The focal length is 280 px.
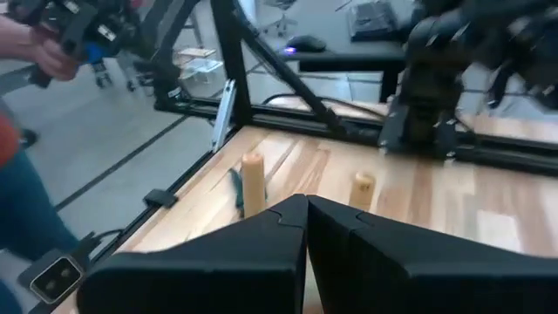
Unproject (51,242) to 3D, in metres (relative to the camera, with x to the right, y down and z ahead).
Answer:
(-0.688, 0.253, 0.844)

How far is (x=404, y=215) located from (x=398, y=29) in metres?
0.629

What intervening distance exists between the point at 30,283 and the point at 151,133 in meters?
2.203

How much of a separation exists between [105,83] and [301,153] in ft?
11.498

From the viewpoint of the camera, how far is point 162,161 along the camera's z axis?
6.622 ft

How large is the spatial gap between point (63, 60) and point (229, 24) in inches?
12.34

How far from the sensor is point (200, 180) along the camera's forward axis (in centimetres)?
51.3

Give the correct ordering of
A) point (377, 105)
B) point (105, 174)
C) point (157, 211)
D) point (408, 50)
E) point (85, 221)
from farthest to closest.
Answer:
point (105, 174) → point (85, 221) → point (377, 105) → point (157, 211) → point (408, 50)

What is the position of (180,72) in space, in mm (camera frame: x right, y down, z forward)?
(-255, -221, 730)

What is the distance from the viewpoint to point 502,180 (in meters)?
0.439

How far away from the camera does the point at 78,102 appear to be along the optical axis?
300.3 centimetres

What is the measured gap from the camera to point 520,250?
1.126ft

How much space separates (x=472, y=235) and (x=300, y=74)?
625 mm

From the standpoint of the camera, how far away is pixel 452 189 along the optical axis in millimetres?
434

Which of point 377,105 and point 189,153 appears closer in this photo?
point 377,105

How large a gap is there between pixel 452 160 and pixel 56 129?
315.7 cm

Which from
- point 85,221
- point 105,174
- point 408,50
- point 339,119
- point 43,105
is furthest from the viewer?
point 43,105

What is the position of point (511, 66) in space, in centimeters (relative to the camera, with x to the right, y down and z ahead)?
(20.4, -8.0, 24.7)

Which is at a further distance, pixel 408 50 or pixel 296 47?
pixel 296 47

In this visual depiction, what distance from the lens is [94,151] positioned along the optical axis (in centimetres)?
221.9

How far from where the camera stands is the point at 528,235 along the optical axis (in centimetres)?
35.7

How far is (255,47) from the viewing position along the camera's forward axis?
0.522 meters

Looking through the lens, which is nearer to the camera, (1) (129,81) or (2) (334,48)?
(2) (334,48)
